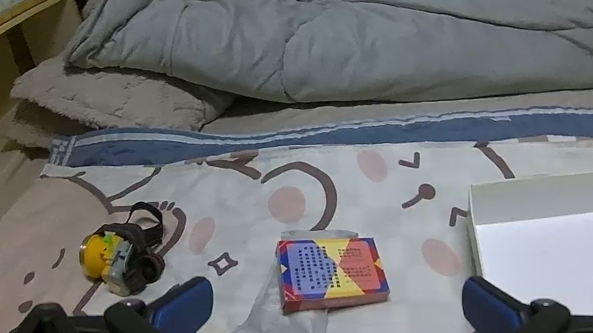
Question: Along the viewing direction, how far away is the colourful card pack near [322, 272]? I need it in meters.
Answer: 0.315 m

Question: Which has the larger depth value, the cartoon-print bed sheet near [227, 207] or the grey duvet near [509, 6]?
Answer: the grey duvet

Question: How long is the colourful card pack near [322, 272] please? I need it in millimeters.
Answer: 89 mm

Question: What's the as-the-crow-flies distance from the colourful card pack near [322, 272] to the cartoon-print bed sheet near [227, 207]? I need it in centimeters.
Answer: 17.4 cm

